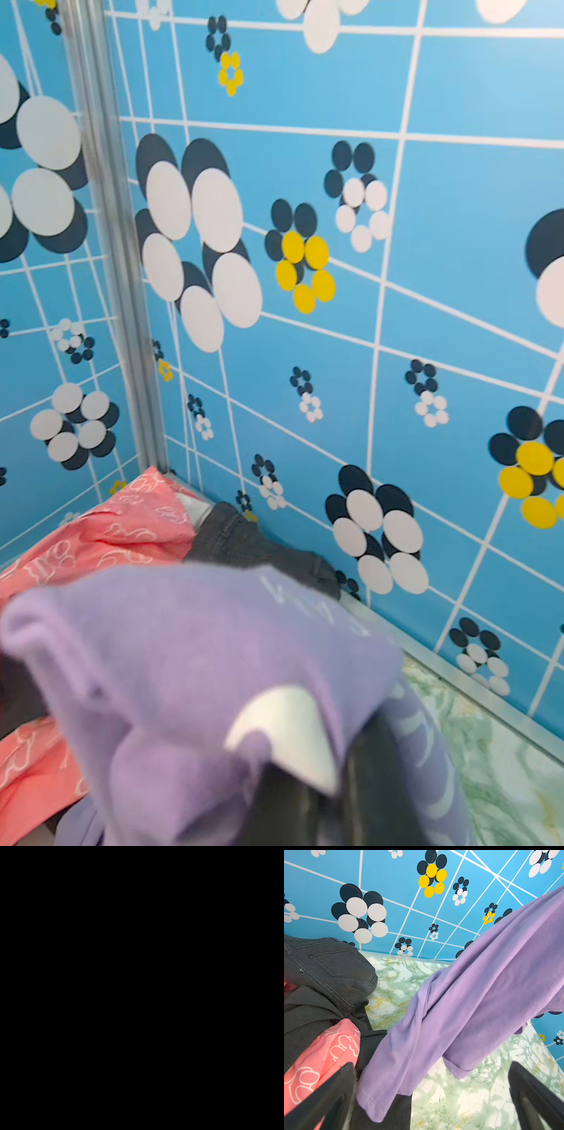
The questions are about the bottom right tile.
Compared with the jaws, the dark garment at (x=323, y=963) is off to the left.
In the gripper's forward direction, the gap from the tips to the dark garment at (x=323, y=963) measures 11.3 inches.
